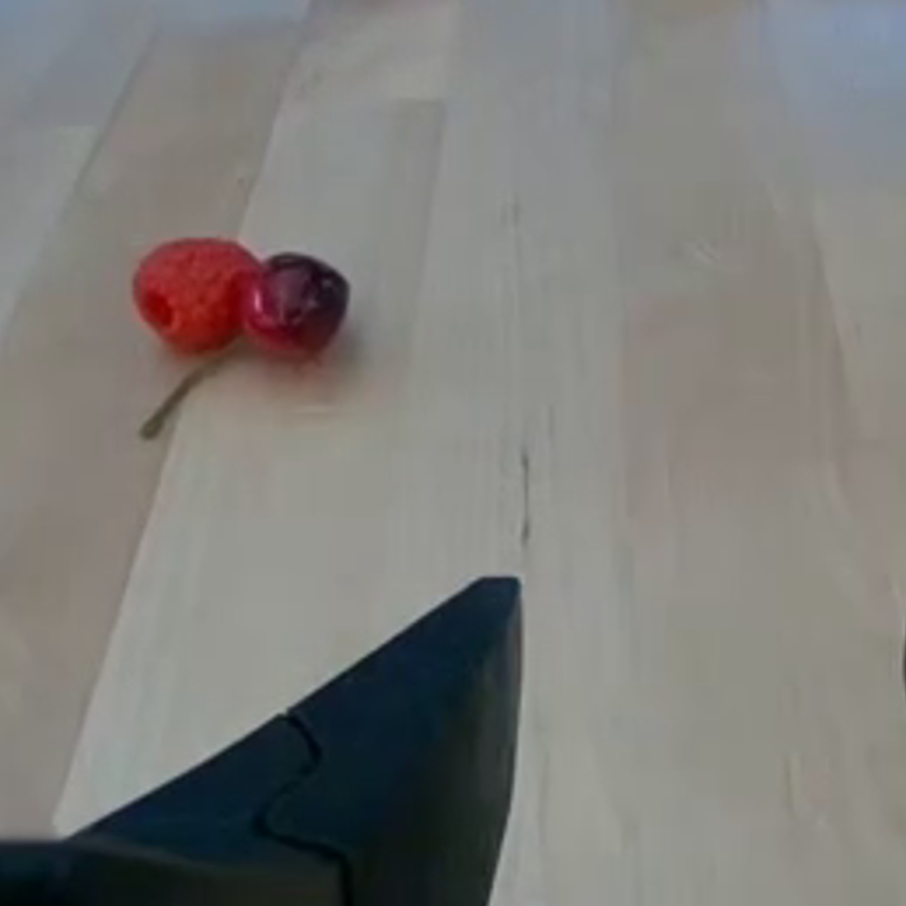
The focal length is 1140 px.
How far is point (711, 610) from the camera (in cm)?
20.0
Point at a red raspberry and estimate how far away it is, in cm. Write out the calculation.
Pixel: (194, 274)
Opposite edges: (197, 239), (197, 351)
Size in the image = 351 - 239 = 112 px
Actual size ≈ 2.4 cm
Depth = focal length * actual size / size in the image = 1140 * 2.4 / 112 = 24.4 cm
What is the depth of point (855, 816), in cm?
17.5
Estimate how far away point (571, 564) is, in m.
0.207
